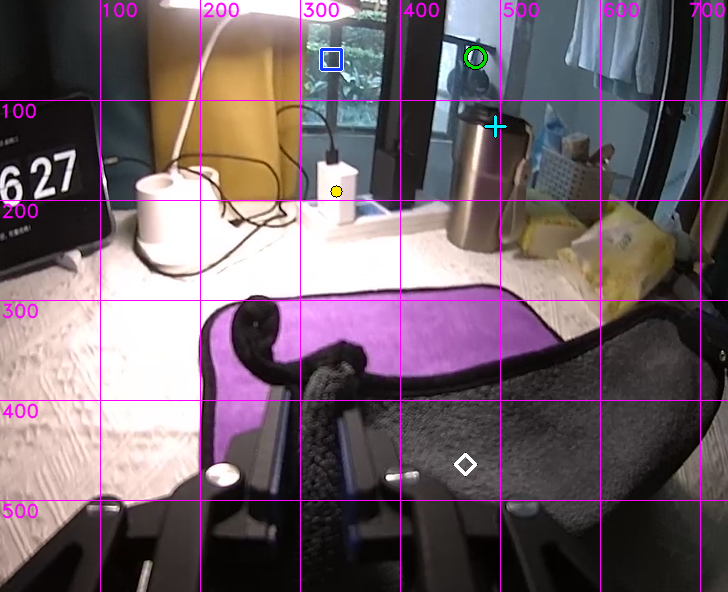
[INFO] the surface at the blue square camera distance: 183 cm
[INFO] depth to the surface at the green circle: 210 cm
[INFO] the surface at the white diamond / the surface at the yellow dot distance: 33 cm
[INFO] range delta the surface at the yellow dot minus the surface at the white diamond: 27 cm
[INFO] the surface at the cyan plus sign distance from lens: 37 cm
